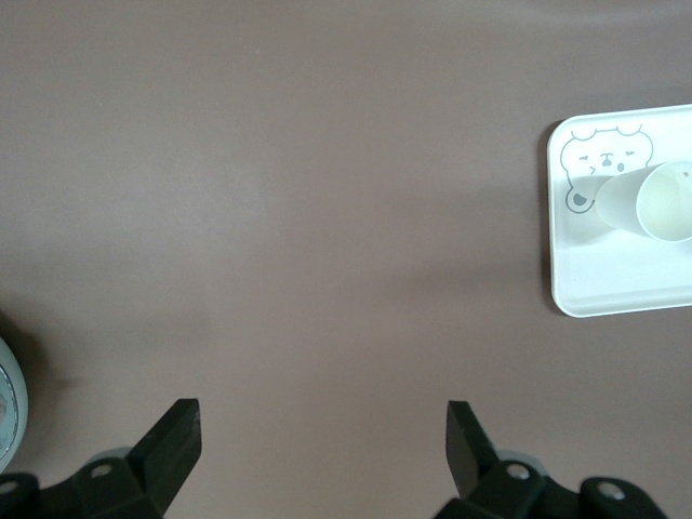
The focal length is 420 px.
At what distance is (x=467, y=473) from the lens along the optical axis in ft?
0.400

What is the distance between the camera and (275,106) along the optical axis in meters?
0.444

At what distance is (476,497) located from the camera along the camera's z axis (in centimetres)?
9.5

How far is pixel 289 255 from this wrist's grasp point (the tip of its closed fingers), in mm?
316

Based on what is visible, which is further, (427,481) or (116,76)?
(427,481)

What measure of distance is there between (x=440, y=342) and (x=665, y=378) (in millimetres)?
276

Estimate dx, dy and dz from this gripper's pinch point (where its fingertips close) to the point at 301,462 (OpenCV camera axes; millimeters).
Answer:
(-48, 176, 338)

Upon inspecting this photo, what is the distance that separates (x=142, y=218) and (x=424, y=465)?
43.6 cm

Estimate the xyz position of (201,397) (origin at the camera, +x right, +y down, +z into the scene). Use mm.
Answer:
(-173, 156, 488)

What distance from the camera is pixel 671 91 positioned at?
1.472ft

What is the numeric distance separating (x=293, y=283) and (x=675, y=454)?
1.668 feet

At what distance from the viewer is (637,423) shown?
19.78 inches

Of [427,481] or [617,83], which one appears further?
[427,481]

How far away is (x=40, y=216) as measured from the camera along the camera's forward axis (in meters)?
0.456

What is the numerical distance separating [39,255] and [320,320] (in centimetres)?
32.1

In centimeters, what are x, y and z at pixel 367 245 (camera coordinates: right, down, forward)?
(2.0, -2.0, 46.7)

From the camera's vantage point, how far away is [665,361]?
49.2cm

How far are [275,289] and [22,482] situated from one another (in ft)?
1.214

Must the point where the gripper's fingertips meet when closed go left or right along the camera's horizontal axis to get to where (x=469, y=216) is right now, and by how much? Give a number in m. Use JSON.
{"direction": "right", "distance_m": 0.144}

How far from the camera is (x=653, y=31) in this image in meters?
0.440

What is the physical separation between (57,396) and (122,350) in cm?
9.7

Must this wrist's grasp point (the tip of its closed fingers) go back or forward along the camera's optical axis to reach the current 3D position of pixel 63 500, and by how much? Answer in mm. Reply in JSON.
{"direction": "back", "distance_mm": 63}

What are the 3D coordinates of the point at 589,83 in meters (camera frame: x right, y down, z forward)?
(0.258, -0.194, 0.446)

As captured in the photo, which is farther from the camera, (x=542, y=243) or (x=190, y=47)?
(x=542, y=243)

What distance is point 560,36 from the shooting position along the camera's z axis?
43.8 cm
